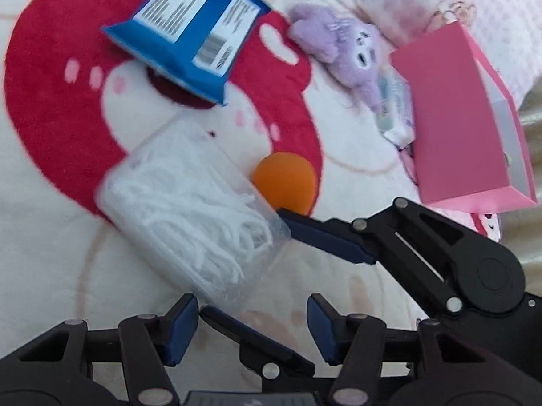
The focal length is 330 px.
Can you see an orange ball?
Answer:
Yes
Not the length, the width: how wide is the floss-pick box located at <190, 212>?
Answer:
8.5cm
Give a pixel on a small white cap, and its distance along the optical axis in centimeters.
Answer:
No small white cap in view
